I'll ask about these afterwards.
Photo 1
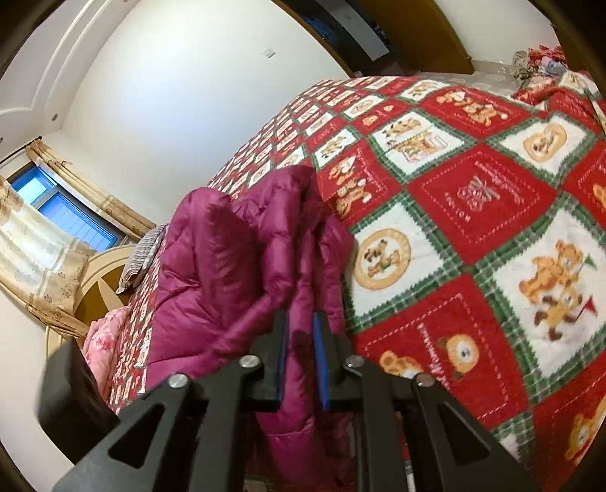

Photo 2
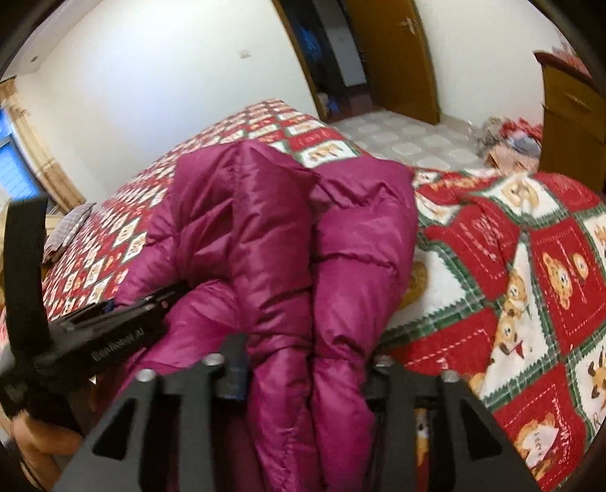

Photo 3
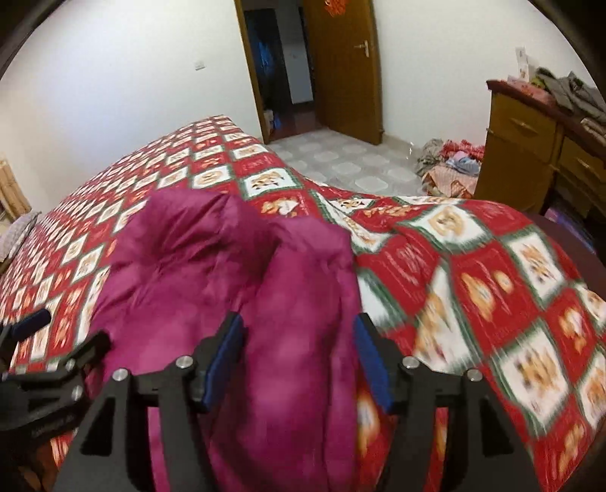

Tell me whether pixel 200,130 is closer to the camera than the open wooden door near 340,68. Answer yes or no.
Yes.
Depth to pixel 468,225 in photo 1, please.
0.122 m.
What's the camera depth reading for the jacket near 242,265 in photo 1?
0.179 m.
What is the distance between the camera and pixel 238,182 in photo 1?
0.649 m.
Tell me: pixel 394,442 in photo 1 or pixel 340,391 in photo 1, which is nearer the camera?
Pixel 394,442 in photo 1.
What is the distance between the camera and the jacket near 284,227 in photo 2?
0.094 m.
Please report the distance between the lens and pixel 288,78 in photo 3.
2.858 m.
